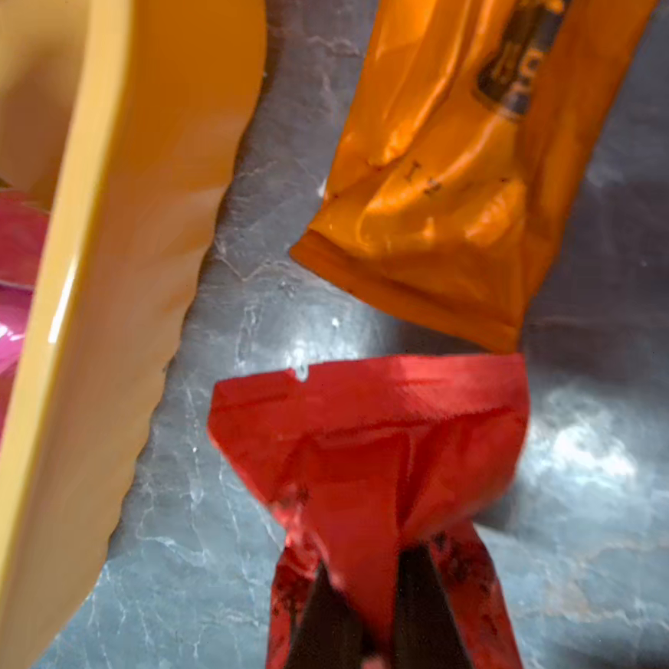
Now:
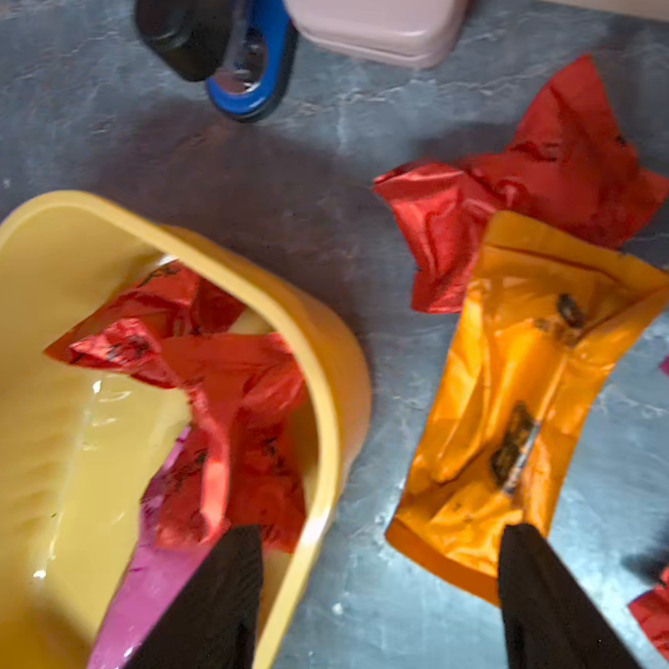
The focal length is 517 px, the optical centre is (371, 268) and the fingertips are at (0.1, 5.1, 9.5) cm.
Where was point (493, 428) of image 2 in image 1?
[486, 22]
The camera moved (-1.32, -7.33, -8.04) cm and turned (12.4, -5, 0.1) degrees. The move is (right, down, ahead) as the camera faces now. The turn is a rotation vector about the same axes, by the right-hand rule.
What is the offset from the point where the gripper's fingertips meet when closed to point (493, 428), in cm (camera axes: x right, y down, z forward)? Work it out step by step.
In image 1: (486, 22)
Lens distortion: small
With the camera's turn undone = (486, 22) rotated by (-12.4, 5, -0.1) degrees = (524, 144)
Disparity in y = 144 - 428 = -284 px
Pixels from centre = 144 - 268 = -124 px
Depth = (focal length * move down - pixels from centre * move ahead) / disparity = (517 * (-7.33) - (-124) * (-8.04)) / (-284) = (-3789.61 - 996.96) / (-284) = -4786.57 / (-284) = 16.9 cm
Right of the camera ≈ 4.0 cm
Down from the camera ≈ 4.9 cm
Offset = (right, down, depth) - fingertips = (4.0, 4.9, 16.9) - (0.1, 5.1, 9.5) = (3.9, -0.2, 7.4) cm
Between the fingers? no
